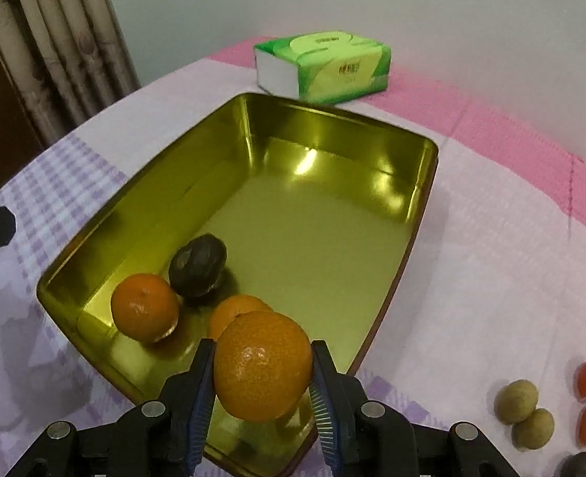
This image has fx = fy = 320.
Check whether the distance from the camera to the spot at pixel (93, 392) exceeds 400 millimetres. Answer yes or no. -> no
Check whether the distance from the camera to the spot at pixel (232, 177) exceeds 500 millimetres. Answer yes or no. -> no
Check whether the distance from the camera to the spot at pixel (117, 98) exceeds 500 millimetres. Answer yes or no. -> yes
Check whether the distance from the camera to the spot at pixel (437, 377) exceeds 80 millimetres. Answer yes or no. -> yes
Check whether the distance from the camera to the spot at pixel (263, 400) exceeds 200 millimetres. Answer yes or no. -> no
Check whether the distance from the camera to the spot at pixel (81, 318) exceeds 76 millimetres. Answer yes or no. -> yes
